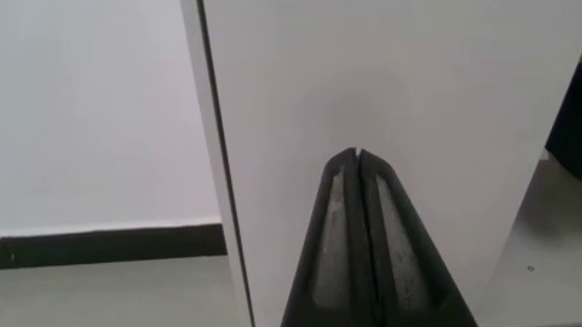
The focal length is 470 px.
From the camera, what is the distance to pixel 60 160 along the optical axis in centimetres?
63.5

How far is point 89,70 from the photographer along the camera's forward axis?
55.6 cm

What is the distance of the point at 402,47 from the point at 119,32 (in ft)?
1.229

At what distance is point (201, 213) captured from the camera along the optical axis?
2.310 feet

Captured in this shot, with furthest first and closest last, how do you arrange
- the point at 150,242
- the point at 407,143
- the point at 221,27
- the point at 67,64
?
1. the point at 150,242
2. the point at 67,64
3. the point at 407,143
4. the point at 221,27

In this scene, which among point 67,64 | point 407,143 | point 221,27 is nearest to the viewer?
point 221,27

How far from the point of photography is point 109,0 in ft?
1.662

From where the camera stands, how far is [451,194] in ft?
1.114

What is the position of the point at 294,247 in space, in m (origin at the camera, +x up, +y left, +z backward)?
(-0.064, -0.003, -0.352)

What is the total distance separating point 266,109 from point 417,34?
9.4cm

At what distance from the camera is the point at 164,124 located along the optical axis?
60.6 cm

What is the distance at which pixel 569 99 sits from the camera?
17.35 inches

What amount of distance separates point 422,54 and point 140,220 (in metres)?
0.555

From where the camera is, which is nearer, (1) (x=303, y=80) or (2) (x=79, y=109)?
(1) (x=303, y=80)

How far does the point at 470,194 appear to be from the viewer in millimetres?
342

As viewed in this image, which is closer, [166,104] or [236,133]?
[236,133]

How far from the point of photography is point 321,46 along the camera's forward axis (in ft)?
0.825

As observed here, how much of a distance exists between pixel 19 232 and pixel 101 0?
0.398 m

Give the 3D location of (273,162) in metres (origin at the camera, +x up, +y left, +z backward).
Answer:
(0.001, 0.011, -0.300)

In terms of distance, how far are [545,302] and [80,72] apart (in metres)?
0.599

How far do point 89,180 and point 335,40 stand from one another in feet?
1.692

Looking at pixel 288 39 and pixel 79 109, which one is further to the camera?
pixel 79 109

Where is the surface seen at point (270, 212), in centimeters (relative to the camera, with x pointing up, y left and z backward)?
(-3.4, 1.4, -32.8)
